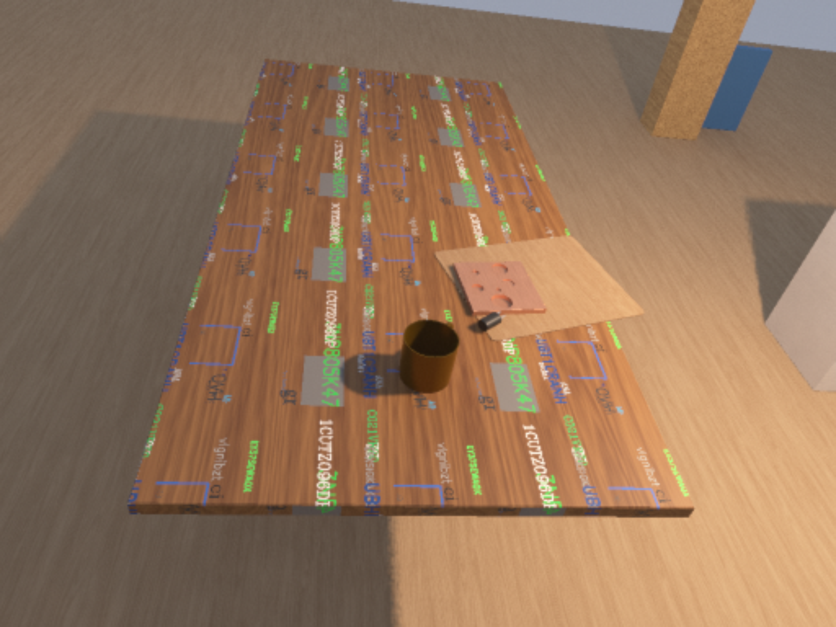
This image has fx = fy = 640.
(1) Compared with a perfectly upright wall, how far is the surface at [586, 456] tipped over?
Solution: ~90°
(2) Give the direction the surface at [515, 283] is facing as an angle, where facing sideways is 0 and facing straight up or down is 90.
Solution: ~88°
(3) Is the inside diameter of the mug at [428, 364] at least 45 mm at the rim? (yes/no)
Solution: Yes
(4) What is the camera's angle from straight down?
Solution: ~50°
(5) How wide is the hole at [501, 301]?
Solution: ~44 mm
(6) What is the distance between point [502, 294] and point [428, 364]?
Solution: ~321 mm
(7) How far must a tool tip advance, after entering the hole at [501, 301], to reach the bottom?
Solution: ~9 mm
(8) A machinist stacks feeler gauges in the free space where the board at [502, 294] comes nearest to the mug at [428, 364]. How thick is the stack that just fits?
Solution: ~112 mm
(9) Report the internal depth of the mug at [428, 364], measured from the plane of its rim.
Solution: ~76 mm
